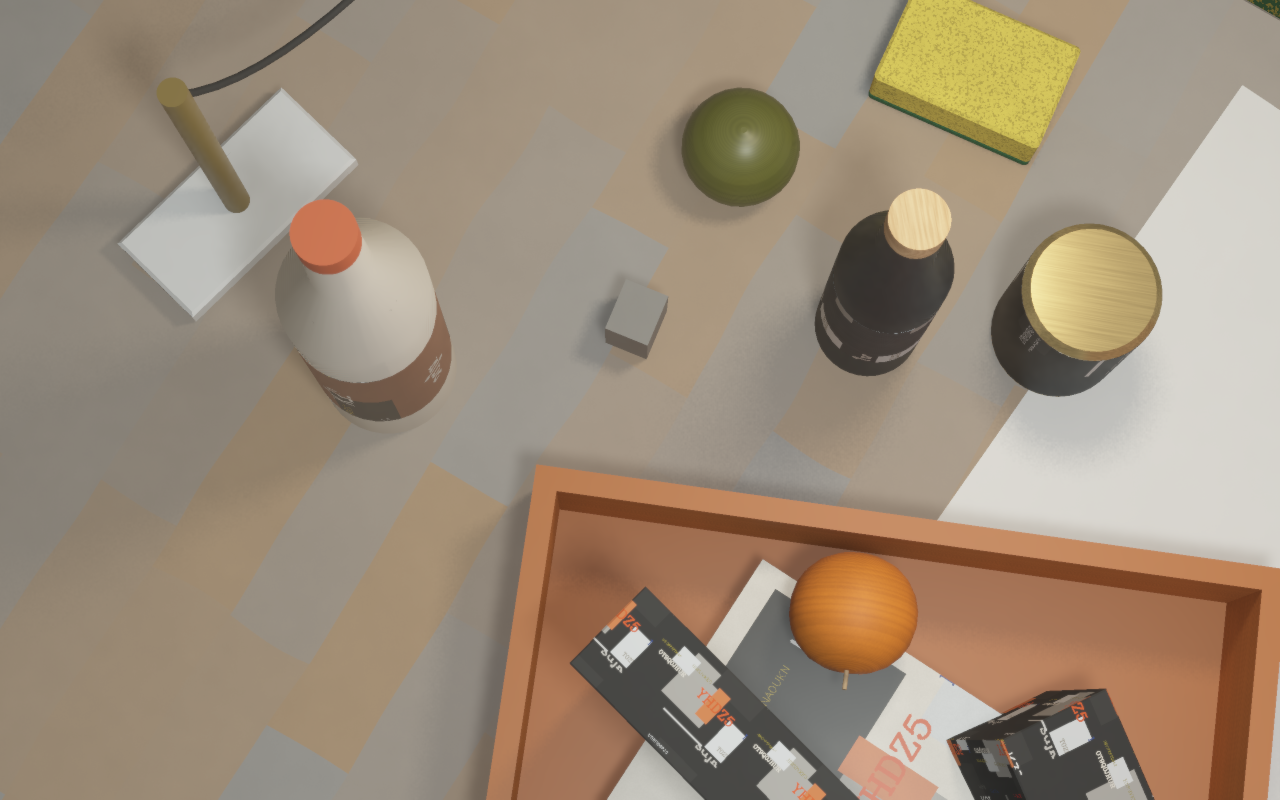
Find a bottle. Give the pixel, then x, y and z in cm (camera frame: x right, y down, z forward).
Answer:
(886,285), at (12.2, -5.7, 115.1)

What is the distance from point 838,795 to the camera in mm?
1052

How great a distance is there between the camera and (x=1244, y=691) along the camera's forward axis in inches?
48.21

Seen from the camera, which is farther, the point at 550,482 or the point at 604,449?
the point at 604,449

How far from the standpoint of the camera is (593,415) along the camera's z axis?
130.8 centimetres

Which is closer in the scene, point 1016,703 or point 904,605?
point 904,605

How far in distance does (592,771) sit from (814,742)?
0.409ft

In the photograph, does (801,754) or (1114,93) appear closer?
(801,754)

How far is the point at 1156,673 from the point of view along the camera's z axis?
4.203 ft

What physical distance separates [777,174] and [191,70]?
0.348 meters

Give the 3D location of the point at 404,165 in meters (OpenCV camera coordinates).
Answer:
(-0.136, -0.135, 1.333)

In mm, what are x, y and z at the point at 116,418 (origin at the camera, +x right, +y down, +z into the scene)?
(-295, 10, 1305)

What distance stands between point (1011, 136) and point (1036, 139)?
0.046 ft

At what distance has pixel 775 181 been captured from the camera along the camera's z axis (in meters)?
1.285

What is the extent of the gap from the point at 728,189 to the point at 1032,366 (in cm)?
19.3

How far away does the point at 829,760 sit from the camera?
4.057 feet

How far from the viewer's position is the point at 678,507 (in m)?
1.223

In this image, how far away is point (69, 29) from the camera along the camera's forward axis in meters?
1.346
